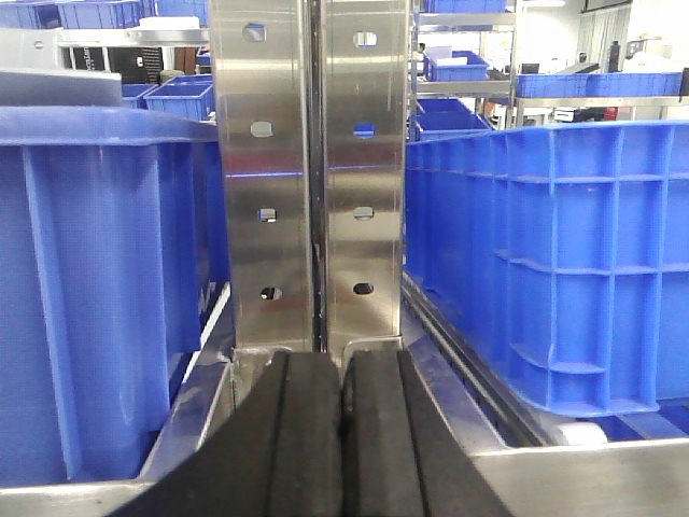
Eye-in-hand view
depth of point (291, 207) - 30.7 centimetres
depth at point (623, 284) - 29.6 centimetres
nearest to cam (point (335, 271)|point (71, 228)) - Point (71, 228)
